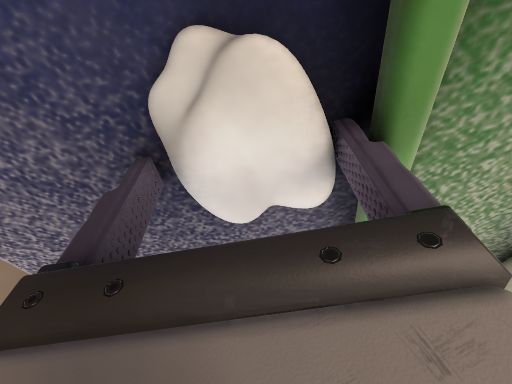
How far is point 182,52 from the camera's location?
101mm

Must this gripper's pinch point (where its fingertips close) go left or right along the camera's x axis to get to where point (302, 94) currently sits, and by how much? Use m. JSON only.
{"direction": "right", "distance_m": 0.025}

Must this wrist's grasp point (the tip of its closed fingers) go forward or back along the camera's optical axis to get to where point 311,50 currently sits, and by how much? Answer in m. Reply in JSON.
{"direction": "back", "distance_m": 0.037}

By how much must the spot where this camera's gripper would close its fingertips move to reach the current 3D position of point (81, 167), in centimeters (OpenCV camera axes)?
(-9.0, 0.7, 0.1)

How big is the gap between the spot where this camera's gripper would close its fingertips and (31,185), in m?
0.125

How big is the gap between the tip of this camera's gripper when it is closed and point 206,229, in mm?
80

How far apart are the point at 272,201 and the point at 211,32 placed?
0.096 m

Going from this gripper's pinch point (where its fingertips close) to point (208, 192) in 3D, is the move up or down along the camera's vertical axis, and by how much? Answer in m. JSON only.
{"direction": "down", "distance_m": 0.021}

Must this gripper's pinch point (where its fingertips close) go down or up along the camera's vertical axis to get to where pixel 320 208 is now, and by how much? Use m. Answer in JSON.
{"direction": "down", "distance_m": 0.032}

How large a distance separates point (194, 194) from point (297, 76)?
0.291 feet

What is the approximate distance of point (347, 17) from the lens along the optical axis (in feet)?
0.346

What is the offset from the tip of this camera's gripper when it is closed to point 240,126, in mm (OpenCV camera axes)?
(1, -7, -38)

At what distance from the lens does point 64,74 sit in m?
0.114

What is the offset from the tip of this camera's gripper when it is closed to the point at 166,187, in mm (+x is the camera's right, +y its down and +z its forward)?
(-48, 18, 18)

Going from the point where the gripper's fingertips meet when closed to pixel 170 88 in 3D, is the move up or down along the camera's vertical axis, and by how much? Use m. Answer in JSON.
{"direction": "up", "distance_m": 0.022}

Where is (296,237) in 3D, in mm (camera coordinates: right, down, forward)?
(10, 11, 65)

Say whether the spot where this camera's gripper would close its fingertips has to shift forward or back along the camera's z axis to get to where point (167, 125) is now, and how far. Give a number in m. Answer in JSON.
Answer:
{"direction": "back", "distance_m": 0.026}

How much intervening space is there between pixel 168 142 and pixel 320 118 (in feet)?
0.235

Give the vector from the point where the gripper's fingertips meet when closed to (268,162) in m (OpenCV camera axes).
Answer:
(0.013, 0.006, -0.019)

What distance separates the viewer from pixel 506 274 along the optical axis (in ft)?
0.161
